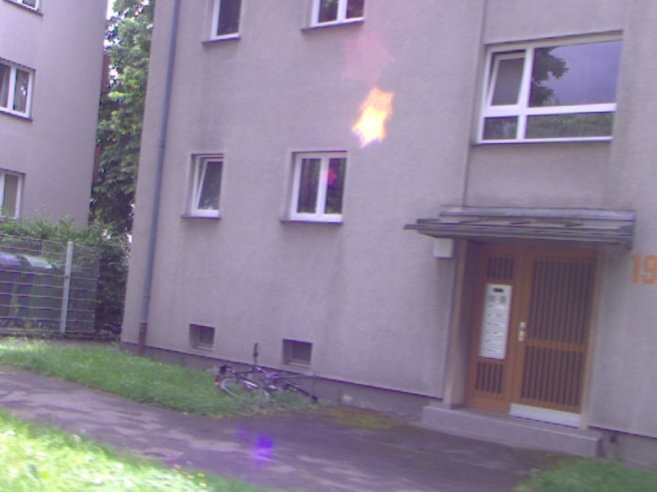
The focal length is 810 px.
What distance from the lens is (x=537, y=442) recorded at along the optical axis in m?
9.43

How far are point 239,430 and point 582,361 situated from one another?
436 cm

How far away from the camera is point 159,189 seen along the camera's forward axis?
13.4 metres

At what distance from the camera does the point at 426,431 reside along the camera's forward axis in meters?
9.63

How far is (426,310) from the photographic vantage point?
417 inches

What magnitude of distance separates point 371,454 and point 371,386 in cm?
304

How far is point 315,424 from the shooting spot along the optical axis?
9258 mm

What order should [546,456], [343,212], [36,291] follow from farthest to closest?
[36,291]
[343,212]
[546,456]

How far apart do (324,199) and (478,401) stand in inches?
139

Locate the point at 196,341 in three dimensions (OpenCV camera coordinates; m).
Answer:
(-2.14, 1.50, 12.96)

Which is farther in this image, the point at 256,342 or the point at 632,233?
the point at 256,342

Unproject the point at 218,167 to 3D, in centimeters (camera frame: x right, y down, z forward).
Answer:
(-187, -128, 1372)

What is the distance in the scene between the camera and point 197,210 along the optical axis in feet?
43.5

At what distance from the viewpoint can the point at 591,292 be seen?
1000cm

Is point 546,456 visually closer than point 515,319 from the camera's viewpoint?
Yes

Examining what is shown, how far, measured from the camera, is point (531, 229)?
928 cm

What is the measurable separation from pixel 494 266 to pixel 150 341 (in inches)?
231

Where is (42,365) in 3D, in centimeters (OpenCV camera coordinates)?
(-380, 152, 1043)

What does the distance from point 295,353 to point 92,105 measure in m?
14.2

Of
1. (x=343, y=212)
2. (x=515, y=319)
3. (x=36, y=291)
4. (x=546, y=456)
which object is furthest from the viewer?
(x=36, y=291)

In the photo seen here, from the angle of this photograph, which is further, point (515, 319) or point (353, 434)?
point (515, 319)

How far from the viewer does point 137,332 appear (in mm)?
13529

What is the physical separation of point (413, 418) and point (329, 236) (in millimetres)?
2743
